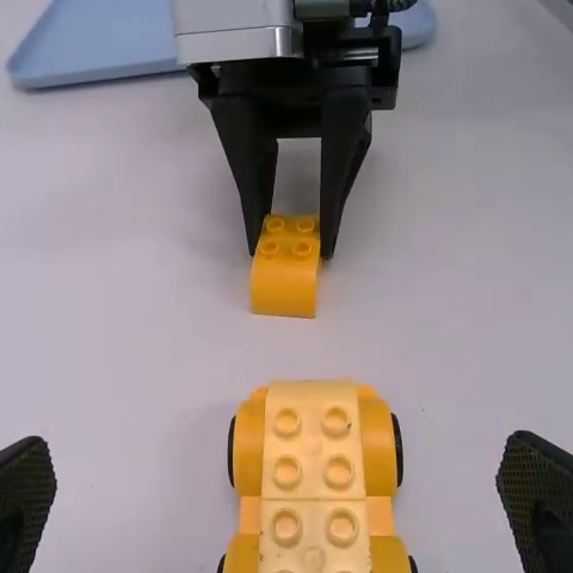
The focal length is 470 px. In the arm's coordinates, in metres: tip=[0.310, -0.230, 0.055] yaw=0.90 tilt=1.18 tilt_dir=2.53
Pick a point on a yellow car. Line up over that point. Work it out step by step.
Yellow car: pixel (313, 460)
Where the gripper would land: (305, 527)
Error right in the picture: about 0.003 m
Error up in the picture: about 0.019 m
Picture right, in the arm's axes = (cos(yaw), sin(yaw)) = (cos(0.90), sin(0.90)) = (0.622, 0.783)
Picture up, in the arm's axes = (-sin(yaw), cos(yaw)) = (-0.783, 0.622)
Move = error right * picture right + error up * picture up = 0.003 * (0.622, 0.783) + 0.019 * (-0.783, 0.622) = (-0.013, 0.014) m
Goal = tip + move = (0.310, -0.230) + (-0.013, 0.014) = (0.297, -0.216) m
Length of the move = sqrt((-0.013)^2 + 0.014^2) = 0.019 m
Lined up already (within 0.02 m)? 0.019 < 0.02, so yes
